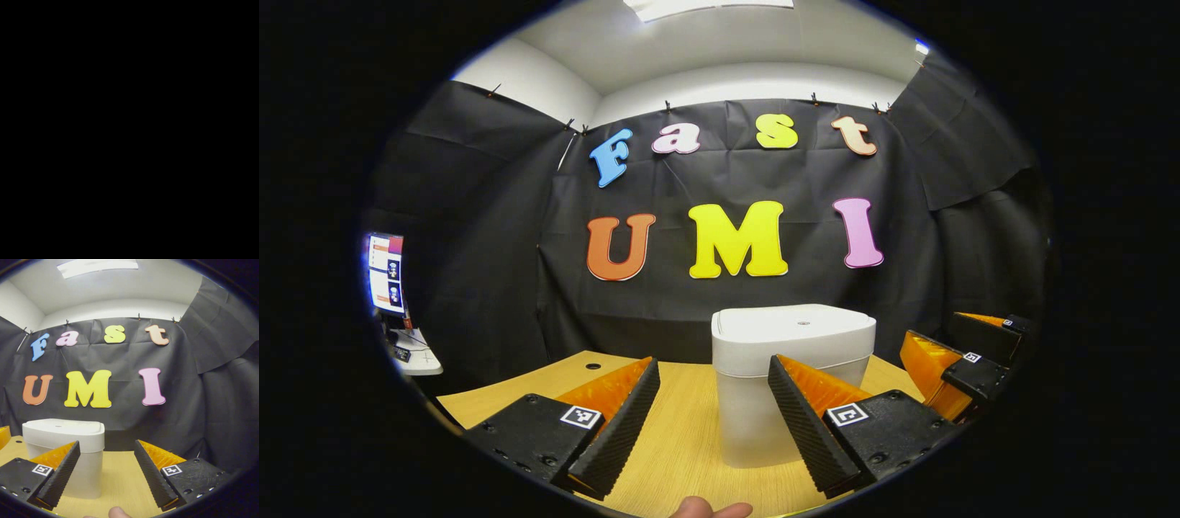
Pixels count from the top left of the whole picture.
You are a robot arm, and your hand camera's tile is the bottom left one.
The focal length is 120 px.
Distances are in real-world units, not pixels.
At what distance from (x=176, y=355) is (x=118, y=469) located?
95.5 centimetres

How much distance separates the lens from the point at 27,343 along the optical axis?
86.5 centimetres

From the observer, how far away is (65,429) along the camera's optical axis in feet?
0.642

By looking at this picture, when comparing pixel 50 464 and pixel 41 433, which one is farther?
pixel 41 433

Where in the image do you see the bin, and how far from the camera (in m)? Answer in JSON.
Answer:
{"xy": [87, 466], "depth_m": 0.174}

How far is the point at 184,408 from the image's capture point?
30.05 inches

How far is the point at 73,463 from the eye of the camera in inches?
3.79

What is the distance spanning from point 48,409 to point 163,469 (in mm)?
933

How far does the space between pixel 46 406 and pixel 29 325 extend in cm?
151.7

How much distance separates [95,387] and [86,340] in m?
0.525

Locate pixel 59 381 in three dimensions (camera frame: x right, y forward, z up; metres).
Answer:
(-0.556, 0.790, 0.066)

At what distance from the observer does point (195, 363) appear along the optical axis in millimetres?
809

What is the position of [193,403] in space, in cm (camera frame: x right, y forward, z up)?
(48.9, 75.8, -12.4)

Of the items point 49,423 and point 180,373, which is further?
point 180,373

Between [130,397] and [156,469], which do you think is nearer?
[156,469]

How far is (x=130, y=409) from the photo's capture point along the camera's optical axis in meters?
0.764

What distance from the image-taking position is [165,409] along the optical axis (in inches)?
30.18

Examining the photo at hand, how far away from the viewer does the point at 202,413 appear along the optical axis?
0.741m
